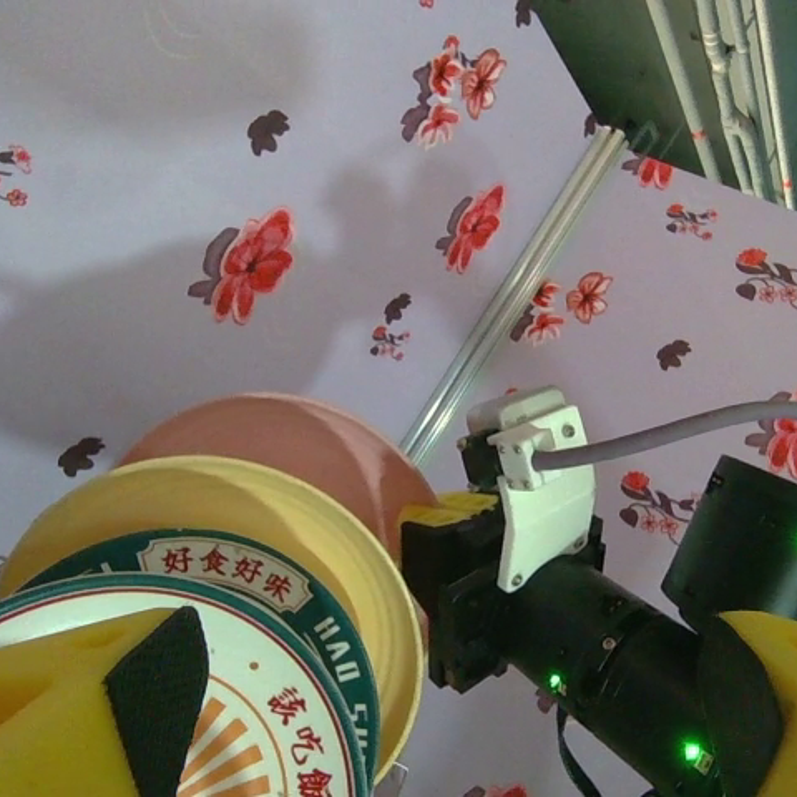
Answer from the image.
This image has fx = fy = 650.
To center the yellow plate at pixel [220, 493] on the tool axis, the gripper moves 0.108 metres to the left and 0.112 metres down.
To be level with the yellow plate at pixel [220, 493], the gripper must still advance 0.169 metres.
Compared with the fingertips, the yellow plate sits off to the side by 0.108 metres to the left.
